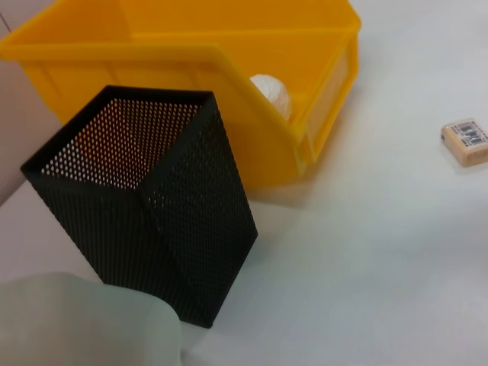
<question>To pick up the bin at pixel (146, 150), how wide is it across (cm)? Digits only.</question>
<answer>10</answer>
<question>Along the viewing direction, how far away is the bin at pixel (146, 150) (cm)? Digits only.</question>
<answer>29</answer>
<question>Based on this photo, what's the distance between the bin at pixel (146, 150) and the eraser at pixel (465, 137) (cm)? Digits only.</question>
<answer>20</answer>
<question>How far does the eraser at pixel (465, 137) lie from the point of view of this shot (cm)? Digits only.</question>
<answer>30</answer>
